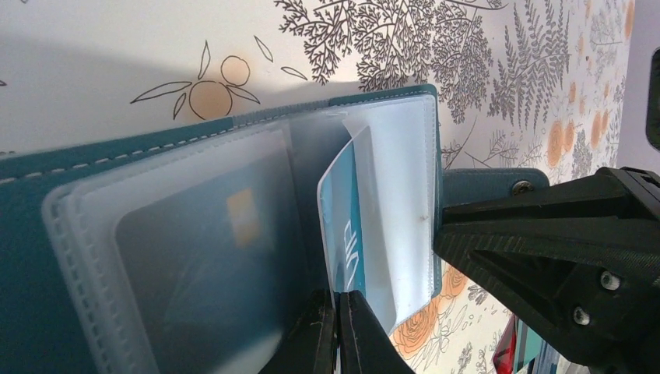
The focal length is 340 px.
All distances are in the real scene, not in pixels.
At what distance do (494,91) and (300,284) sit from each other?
0.16 metres

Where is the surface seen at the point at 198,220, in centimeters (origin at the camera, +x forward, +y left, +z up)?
(8.0, 3.1, -0.8)

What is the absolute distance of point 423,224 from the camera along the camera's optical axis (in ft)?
0.47

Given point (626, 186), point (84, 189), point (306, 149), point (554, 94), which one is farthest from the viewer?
point (554, 94)

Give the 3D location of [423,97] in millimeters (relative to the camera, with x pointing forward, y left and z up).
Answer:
(132, -36, 35)

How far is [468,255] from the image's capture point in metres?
0.15

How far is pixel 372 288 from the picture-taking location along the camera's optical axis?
129mm

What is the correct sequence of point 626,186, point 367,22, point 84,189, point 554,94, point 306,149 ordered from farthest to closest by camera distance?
point 554,94 → point 626,186 → point 367,22 → point 306,149 → point 84,189

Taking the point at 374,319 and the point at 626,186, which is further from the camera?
the point at 626,186

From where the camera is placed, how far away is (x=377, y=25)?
0.411 feet

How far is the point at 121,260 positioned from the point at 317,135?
6.0cm

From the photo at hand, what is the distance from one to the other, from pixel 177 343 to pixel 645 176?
205 millimetres

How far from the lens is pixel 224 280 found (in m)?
0.09

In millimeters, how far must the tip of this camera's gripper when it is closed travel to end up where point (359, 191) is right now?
40

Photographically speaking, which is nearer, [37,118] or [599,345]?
[37,118]

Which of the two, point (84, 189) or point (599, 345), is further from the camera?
point (599, 345)

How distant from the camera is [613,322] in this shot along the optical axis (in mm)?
129

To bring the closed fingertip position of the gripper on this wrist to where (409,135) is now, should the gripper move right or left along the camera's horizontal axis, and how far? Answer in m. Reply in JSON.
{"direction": "right", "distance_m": 0.028}

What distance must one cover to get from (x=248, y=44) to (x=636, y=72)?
0.63m

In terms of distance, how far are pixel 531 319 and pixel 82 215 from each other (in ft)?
0.55

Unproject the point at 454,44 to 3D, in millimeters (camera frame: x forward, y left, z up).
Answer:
(162, -59, 68)

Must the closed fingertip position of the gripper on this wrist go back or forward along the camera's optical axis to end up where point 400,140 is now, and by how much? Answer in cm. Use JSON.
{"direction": "forward", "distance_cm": 3.1}

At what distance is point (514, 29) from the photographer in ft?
0.67

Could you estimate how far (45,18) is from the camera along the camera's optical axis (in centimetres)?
6.5

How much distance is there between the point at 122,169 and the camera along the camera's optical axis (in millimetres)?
70

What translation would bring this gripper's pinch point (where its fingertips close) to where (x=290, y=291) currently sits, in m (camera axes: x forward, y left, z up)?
(0.007, 0.014, 0.003)

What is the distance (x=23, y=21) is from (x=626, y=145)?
69.8 cm
